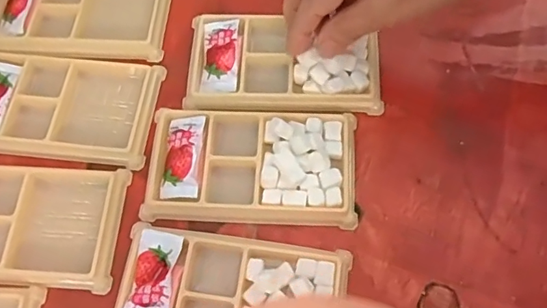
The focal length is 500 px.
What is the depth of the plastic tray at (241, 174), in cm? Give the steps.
Endpoints: (148, 167), (354, 173)
Real span: about 13.5 cm
Span in the image = sqrt((354 - 148)^2 + (173 - 167)^2) = 206 px
Distance = focal length * real span / span in the image = 500 * 13.5 / 206 = 32.8 cm
